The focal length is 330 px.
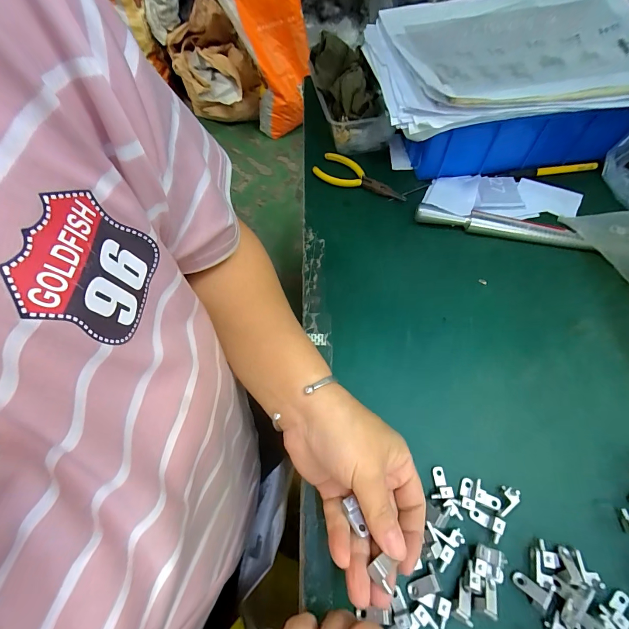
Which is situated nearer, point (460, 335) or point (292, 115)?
point (460, 335)

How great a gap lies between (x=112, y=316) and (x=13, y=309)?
0.04 m

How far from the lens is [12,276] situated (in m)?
0.12

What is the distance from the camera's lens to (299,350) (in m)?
0.24

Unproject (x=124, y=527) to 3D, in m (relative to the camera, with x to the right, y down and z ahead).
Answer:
(-0.099, 0.111, 0.173)

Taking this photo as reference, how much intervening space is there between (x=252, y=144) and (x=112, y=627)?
6.709 ft

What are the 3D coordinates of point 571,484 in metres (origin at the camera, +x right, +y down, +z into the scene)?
(0.211, 0.139, 0.272)

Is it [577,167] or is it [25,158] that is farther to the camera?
[577,167]

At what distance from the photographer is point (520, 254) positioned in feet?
1.23

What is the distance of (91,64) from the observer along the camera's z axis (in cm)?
13.2

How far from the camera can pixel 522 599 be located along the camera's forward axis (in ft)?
0.78

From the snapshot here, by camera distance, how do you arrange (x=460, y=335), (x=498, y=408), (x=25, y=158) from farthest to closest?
(x=460, y=335)
(x=498, y=408)
(x=25, y=158)

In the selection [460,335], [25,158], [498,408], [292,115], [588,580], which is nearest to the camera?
[25,158]

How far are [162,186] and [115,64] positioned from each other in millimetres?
52

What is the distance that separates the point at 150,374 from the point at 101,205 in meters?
0.09

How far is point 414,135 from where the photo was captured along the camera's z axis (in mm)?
356

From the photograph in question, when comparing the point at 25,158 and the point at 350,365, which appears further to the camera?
the point at 350,365

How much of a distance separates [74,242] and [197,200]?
0.295 ft

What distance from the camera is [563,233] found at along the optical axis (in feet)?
1.22

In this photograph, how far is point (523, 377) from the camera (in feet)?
1.04

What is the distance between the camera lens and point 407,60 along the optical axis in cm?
38.6

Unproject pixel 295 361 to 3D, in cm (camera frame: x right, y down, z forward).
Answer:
(-1.4, 3.4, 23.9)

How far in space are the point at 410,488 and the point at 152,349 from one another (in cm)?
19.1
